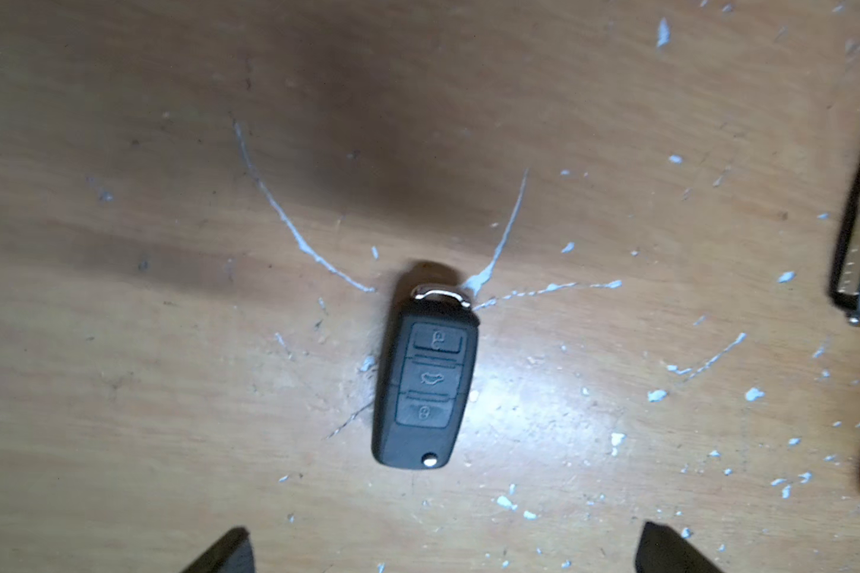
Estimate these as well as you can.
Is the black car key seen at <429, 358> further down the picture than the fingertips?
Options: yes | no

no

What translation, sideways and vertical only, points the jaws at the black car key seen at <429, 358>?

0.4 centimeters to the left and 1.2 centimeters up

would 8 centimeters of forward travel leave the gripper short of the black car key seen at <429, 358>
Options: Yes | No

No

